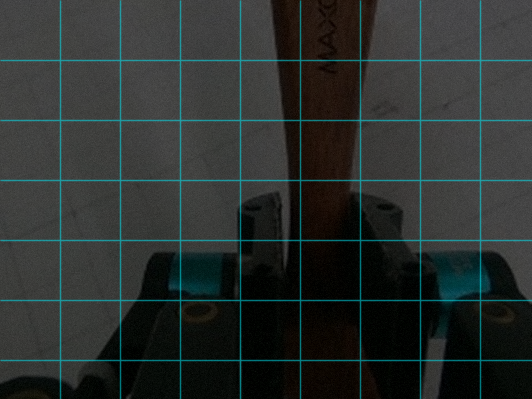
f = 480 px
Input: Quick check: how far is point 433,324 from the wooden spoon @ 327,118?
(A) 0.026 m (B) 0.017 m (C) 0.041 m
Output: C
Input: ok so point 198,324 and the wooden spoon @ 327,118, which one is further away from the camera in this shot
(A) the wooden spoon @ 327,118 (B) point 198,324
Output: A
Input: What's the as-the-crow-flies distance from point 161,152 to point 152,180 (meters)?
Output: 0.011 m
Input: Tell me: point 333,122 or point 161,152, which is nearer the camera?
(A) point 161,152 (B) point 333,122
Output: B
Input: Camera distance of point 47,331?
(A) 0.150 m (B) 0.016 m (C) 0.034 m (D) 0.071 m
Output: A
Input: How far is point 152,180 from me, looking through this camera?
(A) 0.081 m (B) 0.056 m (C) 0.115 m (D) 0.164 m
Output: D
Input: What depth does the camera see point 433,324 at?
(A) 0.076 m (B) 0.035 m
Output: A
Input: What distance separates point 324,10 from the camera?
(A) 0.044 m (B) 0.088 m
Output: B
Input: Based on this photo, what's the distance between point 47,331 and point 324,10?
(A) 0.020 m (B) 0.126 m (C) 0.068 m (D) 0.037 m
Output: B
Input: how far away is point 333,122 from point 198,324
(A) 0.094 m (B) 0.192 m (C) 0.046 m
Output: C
